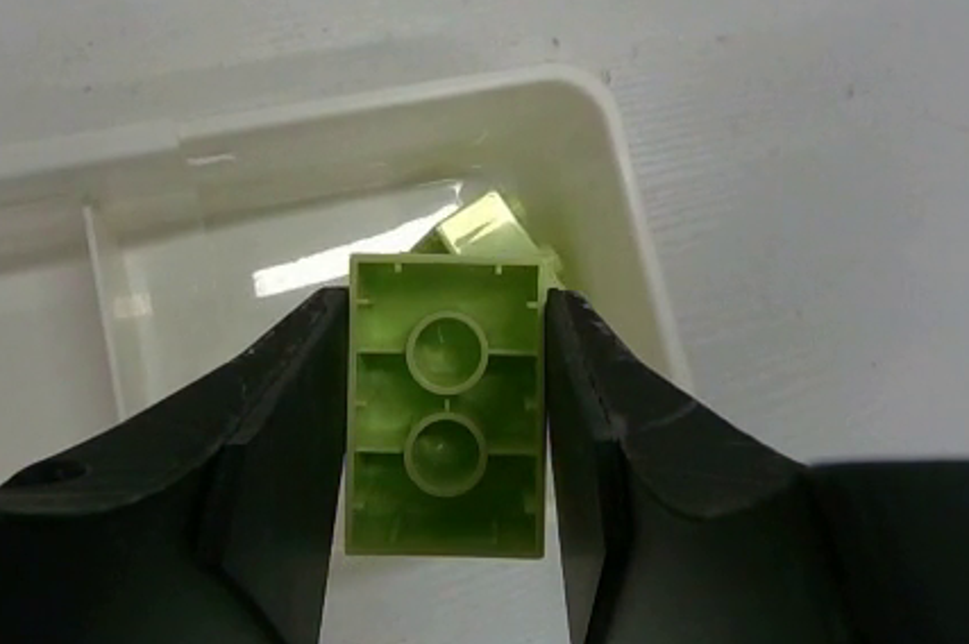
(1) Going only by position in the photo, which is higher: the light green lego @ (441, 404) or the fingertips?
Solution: the fingertips
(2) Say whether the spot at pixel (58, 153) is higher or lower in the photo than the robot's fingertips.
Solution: higher
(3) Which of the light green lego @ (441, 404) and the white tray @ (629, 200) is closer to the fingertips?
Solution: light green lego
